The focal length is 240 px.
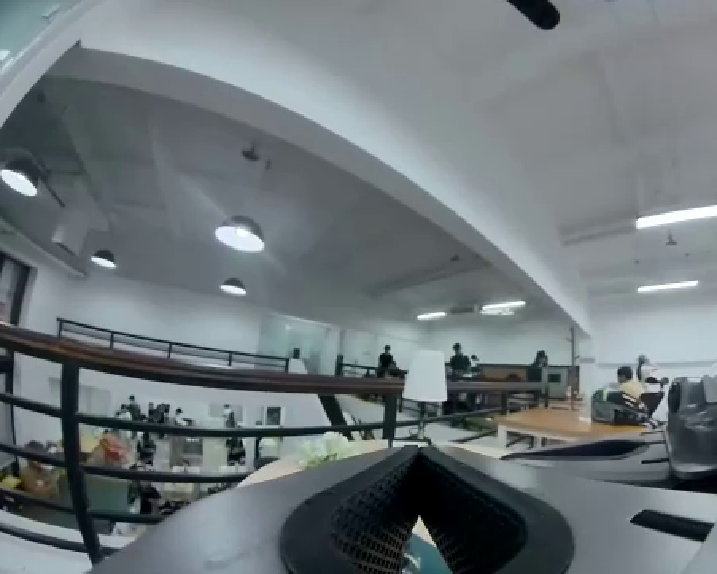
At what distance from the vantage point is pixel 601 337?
347.8 cm

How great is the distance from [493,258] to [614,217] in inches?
109.87

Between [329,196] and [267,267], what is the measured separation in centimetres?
252.1

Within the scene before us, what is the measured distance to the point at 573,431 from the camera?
825mm

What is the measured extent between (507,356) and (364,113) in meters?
5.18

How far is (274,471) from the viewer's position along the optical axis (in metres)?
0.49

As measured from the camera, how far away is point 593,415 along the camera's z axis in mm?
966

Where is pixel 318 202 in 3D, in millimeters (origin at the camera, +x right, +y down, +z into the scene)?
(-551, -1140, 3276)

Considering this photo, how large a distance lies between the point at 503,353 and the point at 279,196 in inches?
205.06

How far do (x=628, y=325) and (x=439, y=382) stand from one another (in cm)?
589.4

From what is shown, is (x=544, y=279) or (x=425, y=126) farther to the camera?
(x=544, y=279)

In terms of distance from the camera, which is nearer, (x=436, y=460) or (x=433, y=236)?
(x=436, y=460)

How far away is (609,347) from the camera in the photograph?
326.9 cm

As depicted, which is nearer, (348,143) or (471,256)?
(348,143)

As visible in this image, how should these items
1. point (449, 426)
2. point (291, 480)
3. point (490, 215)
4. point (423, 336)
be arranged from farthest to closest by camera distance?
point (423, 336), point (449, 426), point (490, 215), point (291, 480)

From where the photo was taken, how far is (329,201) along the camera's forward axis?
3.21 m

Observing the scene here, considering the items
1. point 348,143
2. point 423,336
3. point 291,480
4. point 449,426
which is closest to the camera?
point 291,480

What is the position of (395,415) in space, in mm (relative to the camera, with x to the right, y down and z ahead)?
(162, 628, 1049)

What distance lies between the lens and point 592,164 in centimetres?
193.4

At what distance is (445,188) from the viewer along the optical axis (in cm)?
153.3

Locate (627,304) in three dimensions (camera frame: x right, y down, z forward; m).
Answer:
(5.735, 0.120, 3.192)

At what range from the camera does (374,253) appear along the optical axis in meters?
4.30
